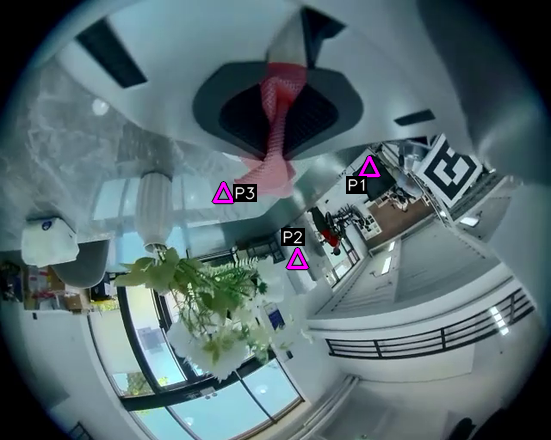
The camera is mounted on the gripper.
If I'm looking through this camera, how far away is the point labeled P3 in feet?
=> around 0.9 feet
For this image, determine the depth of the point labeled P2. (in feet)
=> around 9.6 feet
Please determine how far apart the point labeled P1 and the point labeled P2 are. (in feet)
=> around 7.6 feet
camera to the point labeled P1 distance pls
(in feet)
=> around 5.1 feet
